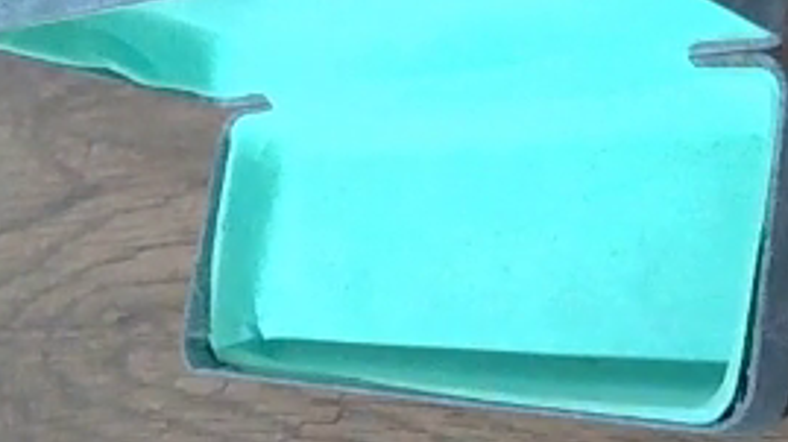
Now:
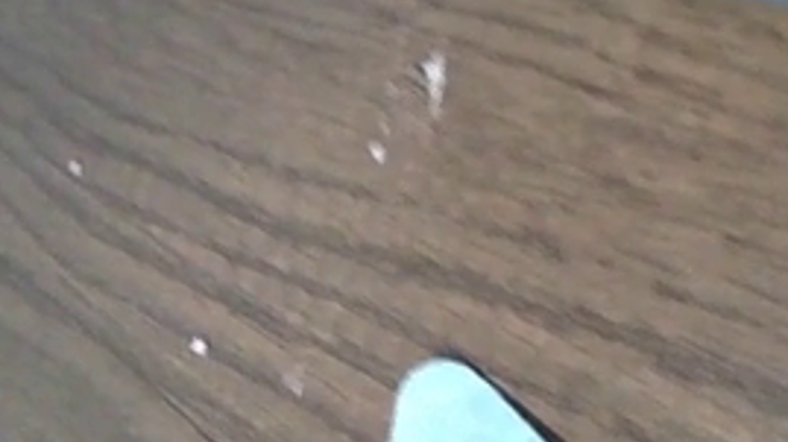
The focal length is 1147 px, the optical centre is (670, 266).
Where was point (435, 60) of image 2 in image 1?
out of view
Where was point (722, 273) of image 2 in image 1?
out of view
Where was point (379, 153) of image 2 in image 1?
out of view
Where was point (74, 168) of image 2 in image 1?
out of view
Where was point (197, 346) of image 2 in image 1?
out of view
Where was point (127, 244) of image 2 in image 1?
out of view
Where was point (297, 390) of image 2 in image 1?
out of view
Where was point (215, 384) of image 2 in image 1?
out of view
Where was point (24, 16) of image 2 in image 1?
out of view
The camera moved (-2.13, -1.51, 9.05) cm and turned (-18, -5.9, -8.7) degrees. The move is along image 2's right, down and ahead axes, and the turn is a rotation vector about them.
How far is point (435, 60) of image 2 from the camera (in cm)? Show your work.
Same point in image 1: out of view, so can't triangulate
Depth by eye ≈ 18.8 cm
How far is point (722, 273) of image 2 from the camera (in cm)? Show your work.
Same point in image 1: out of view, so can't triangulate
Depth by eye ≈ 15.1 cm
